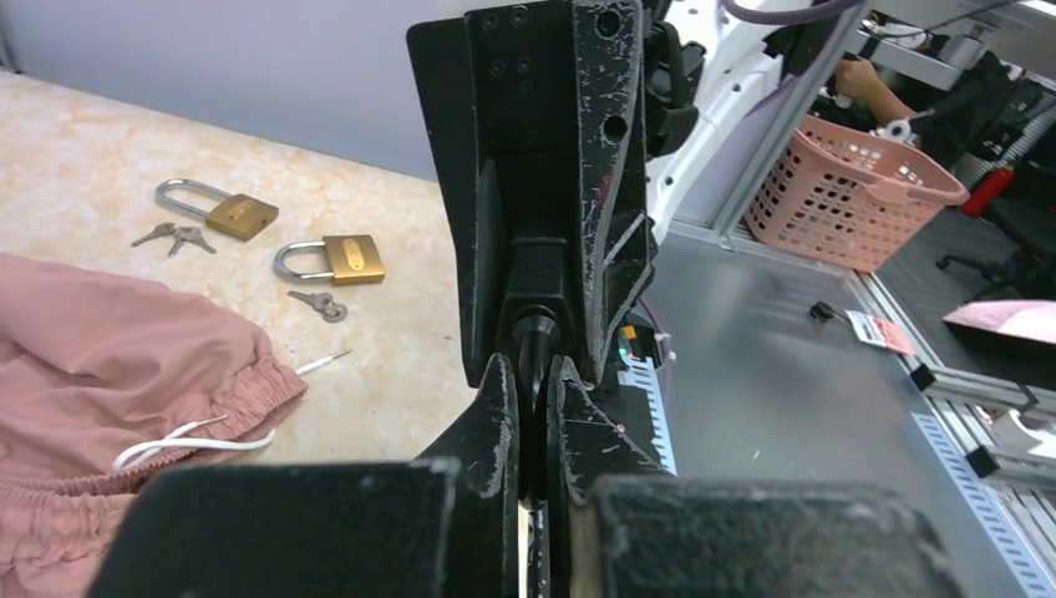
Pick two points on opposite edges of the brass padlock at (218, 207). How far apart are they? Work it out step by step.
True size ≈ 12.6 cm
Edges: (159, 185), (266, 226)
Size in the image = √((266 − 159)² + (226 − 185)²) = 115 px
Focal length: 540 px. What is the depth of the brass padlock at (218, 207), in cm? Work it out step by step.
Distance from the camera = focal length × true size / size in the image = 540 × 12.6 / 115 = 59.2 cm
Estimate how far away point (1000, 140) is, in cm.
354.3
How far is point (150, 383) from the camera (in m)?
0.358
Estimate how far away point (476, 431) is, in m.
0.091
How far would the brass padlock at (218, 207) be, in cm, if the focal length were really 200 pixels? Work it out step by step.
Distance from the camera = focal length × true size / size in the image = 200 × 12.6 / 115 = 21.9 cm
